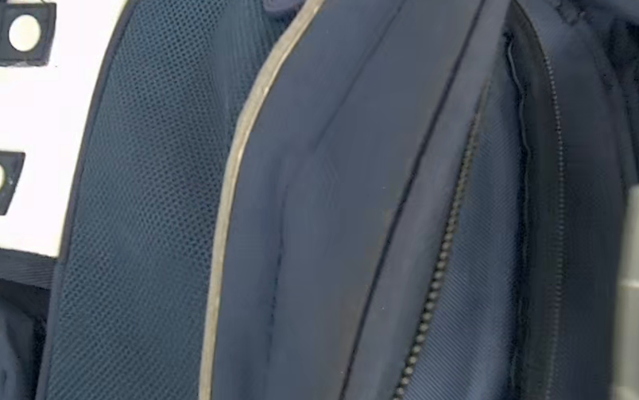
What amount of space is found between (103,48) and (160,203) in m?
0.072

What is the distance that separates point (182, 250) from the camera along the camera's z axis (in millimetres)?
174

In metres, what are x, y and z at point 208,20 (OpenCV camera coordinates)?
(-0.038, -0.056, 0.192)

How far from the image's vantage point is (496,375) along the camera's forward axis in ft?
0.510

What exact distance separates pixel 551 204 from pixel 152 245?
0.130 metres

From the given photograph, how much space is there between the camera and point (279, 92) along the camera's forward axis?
0.138m

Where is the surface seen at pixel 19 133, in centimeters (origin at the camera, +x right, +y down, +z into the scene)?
(-11.8, -2.3, 21.1)

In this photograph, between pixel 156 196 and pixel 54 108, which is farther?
pixel 54 108

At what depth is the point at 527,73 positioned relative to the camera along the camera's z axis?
0.613ft

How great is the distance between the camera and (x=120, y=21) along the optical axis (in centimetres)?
20.1

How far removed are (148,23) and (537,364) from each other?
0.169 m

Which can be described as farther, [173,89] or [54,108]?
[54,108]

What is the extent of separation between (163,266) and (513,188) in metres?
0.116

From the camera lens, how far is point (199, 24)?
0.633 ft

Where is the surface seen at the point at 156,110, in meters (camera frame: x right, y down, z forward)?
(-0.056, -0.028, 0.189)

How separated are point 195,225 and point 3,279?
0.089 m

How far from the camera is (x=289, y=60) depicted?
142 millimetres

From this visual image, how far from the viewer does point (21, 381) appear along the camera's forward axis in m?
0.191

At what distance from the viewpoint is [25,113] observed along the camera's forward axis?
21.3cm

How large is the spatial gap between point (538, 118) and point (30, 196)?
18.4 cm
